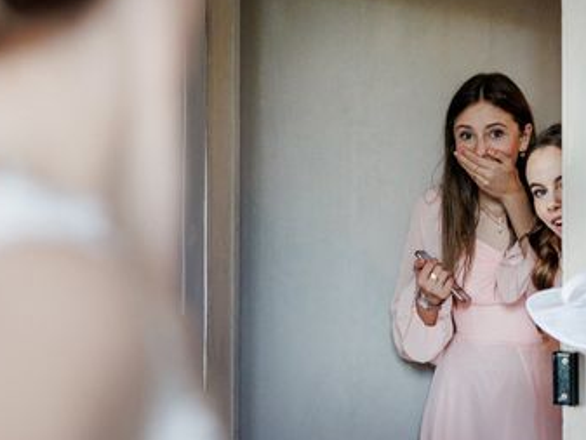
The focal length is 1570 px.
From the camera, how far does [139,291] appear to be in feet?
1.13

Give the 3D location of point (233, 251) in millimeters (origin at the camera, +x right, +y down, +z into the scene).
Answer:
(-137, 72, 3647)

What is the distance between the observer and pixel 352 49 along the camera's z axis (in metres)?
4.76

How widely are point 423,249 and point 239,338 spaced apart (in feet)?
2.07

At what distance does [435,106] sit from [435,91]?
0.05 meters

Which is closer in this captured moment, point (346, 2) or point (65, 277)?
point (65, 277)

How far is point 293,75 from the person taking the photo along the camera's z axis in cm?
467

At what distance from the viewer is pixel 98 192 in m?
0.37

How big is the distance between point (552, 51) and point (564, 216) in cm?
185

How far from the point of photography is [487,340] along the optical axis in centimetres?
451

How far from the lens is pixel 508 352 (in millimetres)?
4487

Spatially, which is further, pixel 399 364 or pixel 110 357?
pixel 399 364

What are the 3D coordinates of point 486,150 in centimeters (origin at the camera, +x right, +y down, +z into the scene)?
(56, -20, 457)

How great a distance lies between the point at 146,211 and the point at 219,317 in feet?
10.5

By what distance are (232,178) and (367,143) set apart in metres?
1.22

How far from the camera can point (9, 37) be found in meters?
0.35

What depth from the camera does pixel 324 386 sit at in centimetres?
472

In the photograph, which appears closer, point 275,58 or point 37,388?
point 37,388

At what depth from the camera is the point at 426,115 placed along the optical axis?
4.77 m

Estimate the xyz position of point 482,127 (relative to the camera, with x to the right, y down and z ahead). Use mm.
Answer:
(549, -268, 4587)

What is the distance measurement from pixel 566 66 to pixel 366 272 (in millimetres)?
1898
